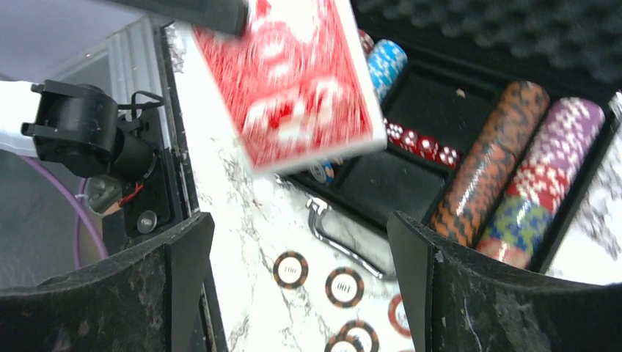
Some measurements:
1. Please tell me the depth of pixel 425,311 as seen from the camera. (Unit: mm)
101 millimetres
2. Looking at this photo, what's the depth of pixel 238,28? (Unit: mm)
113 millimetres
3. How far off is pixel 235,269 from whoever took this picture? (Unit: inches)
14 inches
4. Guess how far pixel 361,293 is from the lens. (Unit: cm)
32 centimetres
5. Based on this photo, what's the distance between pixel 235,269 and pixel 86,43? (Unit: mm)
515 millimetres
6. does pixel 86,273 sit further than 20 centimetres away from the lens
no
